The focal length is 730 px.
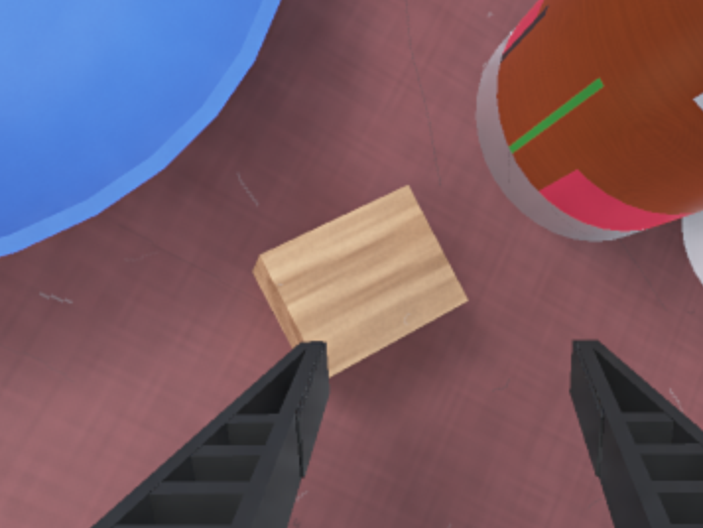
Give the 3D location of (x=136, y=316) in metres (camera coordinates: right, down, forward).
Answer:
(-0.046, 0.011, 0.168)

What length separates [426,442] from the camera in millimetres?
175

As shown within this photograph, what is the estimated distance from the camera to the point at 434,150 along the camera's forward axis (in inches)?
7.35

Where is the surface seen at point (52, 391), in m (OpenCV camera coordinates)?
(-0.062, 0.027, 0.163)

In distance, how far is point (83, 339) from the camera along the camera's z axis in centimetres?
16.5

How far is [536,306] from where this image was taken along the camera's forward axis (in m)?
0.186

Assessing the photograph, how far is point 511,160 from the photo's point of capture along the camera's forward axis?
17.6cm

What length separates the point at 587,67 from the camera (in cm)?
13.4

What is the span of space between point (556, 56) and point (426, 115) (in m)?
0.049

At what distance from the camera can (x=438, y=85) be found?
0.190 m

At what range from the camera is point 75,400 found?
163 millimetres
